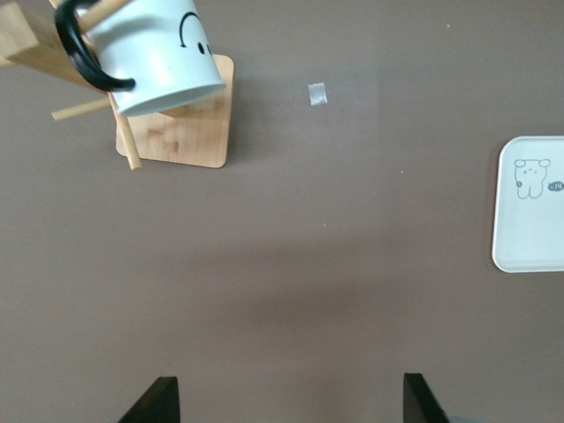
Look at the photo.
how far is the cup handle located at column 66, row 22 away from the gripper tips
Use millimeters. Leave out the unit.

255

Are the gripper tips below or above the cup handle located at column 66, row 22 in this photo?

below

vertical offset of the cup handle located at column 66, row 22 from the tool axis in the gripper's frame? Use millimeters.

up 190

